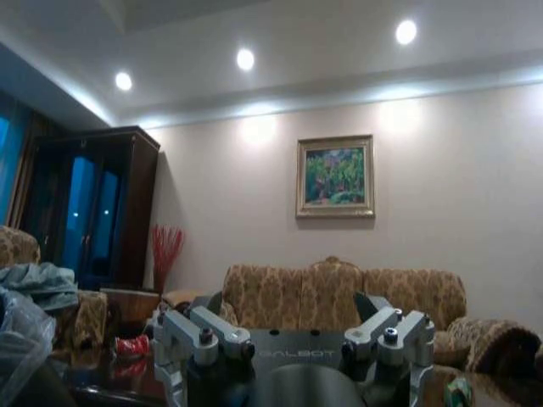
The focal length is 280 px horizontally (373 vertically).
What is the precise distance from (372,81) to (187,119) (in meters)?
2.183

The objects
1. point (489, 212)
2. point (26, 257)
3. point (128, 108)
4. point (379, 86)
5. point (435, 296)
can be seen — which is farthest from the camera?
point (128, 108)

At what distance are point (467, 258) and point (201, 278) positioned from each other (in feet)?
8.246

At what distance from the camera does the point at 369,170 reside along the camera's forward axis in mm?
2684

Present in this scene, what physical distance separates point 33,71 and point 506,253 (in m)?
4.564

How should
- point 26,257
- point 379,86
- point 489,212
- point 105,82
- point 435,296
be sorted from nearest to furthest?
1. point 26,257
2. point 435,296
3. point 489,212
4. point 379,86
5. point 105,82

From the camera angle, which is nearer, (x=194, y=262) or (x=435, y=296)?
(x=435, y=296)

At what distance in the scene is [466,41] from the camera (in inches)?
95.54

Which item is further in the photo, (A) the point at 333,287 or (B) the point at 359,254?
(B) the point at 359,254

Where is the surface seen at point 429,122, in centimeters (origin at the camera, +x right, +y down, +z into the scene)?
(151.5, -62.2, 264.2)

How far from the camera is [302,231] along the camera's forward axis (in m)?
2.757

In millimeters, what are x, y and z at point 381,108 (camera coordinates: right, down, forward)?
(1105, -768, 2800)

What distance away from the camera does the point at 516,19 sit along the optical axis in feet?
7.345

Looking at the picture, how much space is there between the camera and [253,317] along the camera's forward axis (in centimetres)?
235.8

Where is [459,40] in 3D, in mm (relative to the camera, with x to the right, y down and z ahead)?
(1657, -1120, 2420)

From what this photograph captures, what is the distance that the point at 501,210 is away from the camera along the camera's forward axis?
2.332m

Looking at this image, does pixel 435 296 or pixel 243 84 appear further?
pixel 243 84

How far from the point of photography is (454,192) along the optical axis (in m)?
2.459

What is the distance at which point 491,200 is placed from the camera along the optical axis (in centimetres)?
236.8

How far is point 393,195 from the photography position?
2594 mm

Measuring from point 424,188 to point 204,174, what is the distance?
7.572ft

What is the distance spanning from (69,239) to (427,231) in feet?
12.090

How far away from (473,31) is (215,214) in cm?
273.9
